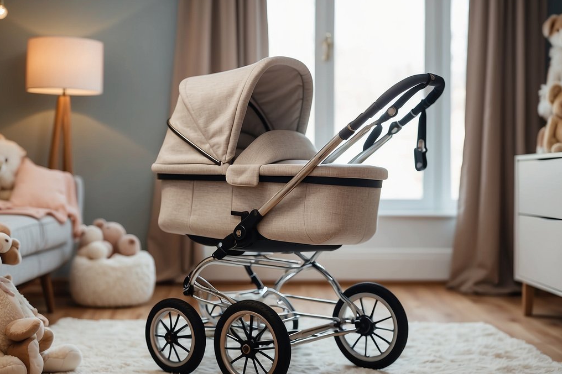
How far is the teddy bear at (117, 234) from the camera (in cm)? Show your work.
Edges: (100, 218), (127, 256)
Actual span ≈ 26.2 cm
Span in the image = √((127 − 100)² + (256 − 218)²) = 47 px
Focal length ≈ 600 px
Depth = focal length × actual span ÷ span in the image = 600 × 26.2 ÷ 47 = 334.5 cm
